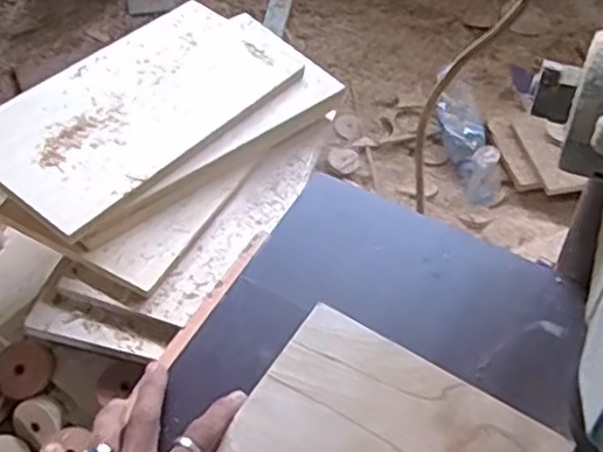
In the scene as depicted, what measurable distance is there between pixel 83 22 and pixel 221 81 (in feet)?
1.916

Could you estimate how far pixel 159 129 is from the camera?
92.4 cm

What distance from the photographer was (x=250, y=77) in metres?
1.028

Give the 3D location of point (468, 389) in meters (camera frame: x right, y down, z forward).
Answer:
(0.105, 0.103, 0.468)

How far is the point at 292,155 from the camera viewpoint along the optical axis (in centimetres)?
102.6

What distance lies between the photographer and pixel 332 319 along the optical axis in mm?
505

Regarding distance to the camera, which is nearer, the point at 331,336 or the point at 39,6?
the point at 331,336

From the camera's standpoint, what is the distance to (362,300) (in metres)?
0.528

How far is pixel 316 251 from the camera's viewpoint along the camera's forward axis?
0.550m

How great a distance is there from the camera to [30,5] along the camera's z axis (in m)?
1.473

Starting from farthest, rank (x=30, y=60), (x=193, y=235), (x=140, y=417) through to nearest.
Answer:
1. (x=30, y=60)
2. (x=193, y=235)
3. (x=140, y=417)

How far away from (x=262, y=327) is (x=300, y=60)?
25.36 inches

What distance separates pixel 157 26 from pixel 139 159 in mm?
287

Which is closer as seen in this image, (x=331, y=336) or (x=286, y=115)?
(x=331, y=336)

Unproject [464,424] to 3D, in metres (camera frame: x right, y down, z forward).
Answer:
(0.100, 0.121, 0.454)

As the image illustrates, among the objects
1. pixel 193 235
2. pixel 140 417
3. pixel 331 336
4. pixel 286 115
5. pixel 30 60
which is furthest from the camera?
pixel 30 60

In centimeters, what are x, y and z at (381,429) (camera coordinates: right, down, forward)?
(4.9, 12.5, 45.8)

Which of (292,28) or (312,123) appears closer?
(312,123)

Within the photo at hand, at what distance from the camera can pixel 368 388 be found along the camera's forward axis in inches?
18.69

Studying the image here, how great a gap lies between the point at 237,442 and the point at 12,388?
1.621ft

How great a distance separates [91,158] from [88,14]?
67.0cm

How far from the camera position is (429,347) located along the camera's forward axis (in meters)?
0.509

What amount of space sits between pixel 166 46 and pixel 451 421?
0.760 m
